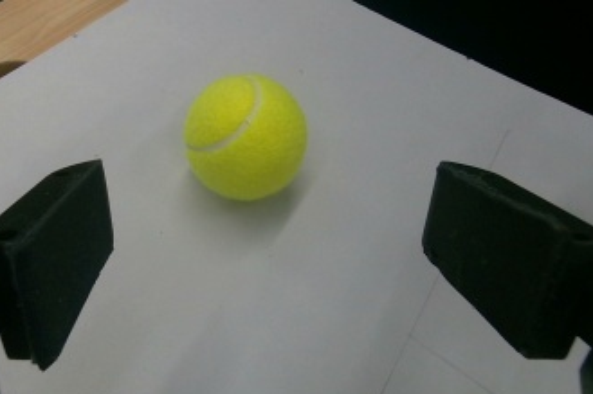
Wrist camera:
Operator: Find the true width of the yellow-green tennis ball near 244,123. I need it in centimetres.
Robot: 6.0 centimetres
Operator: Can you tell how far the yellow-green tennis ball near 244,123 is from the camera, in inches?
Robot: 7.2 inches
